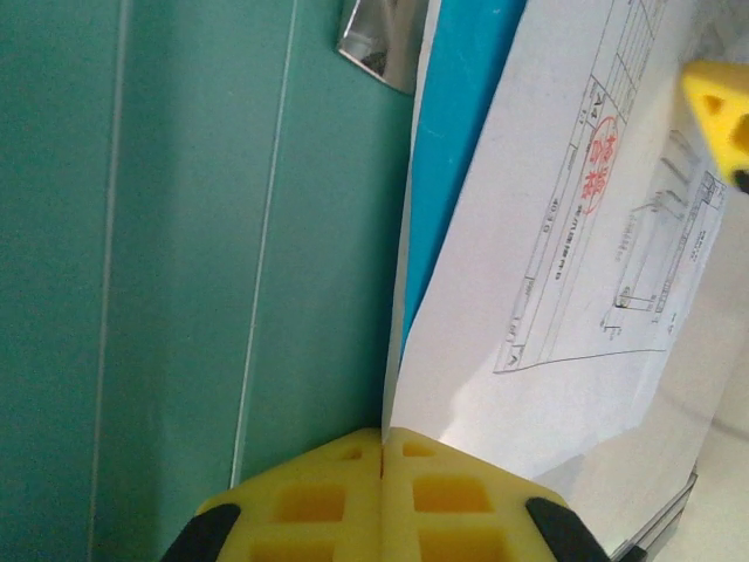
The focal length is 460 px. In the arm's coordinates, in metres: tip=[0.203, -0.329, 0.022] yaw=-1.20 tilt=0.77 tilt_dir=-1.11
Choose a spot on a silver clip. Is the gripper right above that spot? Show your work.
Silver clip: at (379, 41)
Going straight down, the gripper lands at: (366, 439)
Error right in the picture: about 0.003 m
Error up in the picture: about 0.075 m
Picture right, in the arm's axes = (cos(yaw), sin(yaw)) = (cos(-1.20), sin(-1.20)) = (0.362, -0.932)
Picture up, in the arm's axes = (-sin(yaw), cos(yaw)) = (0.932, 0.362)
Move = error right * picture right + error up * picture up = 0.003 * (0.362, -0.932) + 0.075 * (0.932, 0.362) = (0.071, 0.024) m
Target = tip + move = (0.203, -0.329) + (0.071, 0.024) = (0.274, -0.305) m
Length of the move = sqrt(0.071^2 + 0.024^2) = 0.075 m
Lined up (within 0.02 m)? 0.075 >= 0.02, so no
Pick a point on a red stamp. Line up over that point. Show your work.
Red stamp: at (597, 175)
Going straight down, the gripper lands at: (366, 439)
Error right in the picture: about 0.088 m
Error up in the picture: about 0.045 m
Picture right, in the arm's axes = (cos(yaw), sin(yaw)) = (cos(-1.20), sin(-1.20)) = (0.362, -0.932)
Picture up, in the arm's axes = (-sin(yaw), cos(yaw)) = (0.932, 0.362)
Move = error right * picture right + error up * picture up = 0.088 * (0.362, -0.932) + 0.045 * (0.932, 0.362) = (0.074, -0.066) m
Target = tip + move = (0.203, -0.329) + (0.074, -0.066) = (0.277, -0.395) m
Length of the move = sqrt(0.074^2 + (-0.066)^2) = 0.099 m
Lined up before moving (within 0.02 m)? 0.099 >= 0.02, so no
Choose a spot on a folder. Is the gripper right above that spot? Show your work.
Folder: at (460, 129)
Going straight down, the gripper lands at: (366, 439)
Error right in the picture: about 0.025 m
Error up in the picture: about 0.061 m
Picture right, in the arm's axes = (cos(yaw), sin(yaw)) = (cos(-1.20), sin(-1.20)) = (0.362, -0.932)
Picture up, in the arm's axes = (-sin(yaw), cos(yaw)) = (0.932, 0.362)
Move = error right * picture right + error up * picture up = 0.025 * (0.362, -0.932) + 0.061 * (0.932, 0.362) = (0.066, -0.001) m
Target = tip + move = (0.203, -0.329) + (0.066, -0.001) = (0.269, -0.330) m
Length of the move = sqrt(0.066^2 + (-0.001)^2) = 0.066 m
Lined up (within 0.02 m)? 0.066 >= 0.02, so no
